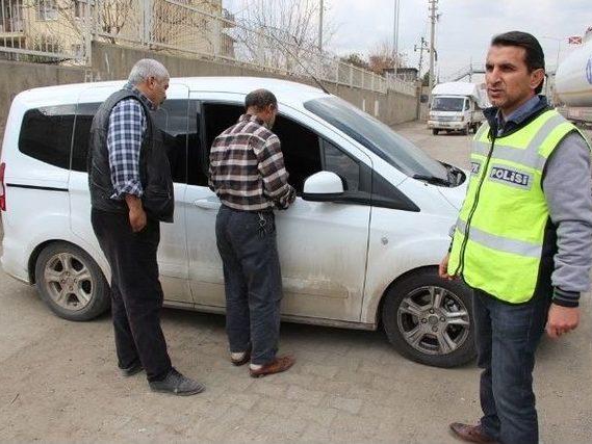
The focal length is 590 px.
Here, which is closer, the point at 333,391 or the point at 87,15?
the point at 333,391

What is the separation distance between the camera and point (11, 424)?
10.5ft

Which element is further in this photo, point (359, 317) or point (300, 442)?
point (359, 317)

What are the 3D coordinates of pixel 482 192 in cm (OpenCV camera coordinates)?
(76, -12, 240)

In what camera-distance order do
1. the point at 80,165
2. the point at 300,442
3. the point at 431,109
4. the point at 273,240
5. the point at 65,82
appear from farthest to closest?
the point at 431,109 → the point at 65,82 → the point at 80,165 → the point at 273,240 → the point at 300,442

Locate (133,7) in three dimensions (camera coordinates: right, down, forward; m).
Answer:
(-2.95, -3.90, 10.79)

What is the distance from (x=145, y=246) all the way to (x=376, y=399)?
62.6 inches

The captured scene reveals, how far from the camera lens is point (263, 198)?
3.47m

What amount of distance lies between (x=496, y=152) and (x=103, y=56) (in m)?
8.51

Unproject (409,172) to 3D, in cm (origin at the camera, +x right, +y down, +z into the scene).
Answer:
(74, -32, 384)

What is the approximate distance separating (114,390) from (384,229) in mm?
1897

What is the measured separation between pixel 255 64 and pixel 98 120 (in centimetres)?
1396

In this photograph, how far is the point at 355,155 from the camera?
377 centimetres

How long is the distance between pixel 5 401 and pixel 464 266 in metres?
2.68

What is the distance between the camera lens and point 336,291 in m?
3.85

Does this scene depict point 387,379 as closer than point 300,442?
No

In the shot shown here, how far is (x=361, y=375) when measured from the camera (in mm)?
3716

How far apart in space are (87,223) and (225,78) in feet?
4.66

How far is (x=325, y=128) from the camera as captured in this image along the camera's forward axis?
12.6ft

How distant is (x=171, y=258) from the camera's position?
4.12 m

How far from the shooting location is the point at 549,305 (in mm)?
2349

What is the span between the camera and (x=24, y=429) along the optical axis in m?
3.14

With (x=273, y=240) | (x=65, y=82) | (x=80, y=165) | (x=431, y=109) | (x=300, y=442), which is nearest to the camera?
(x=300, y=442)
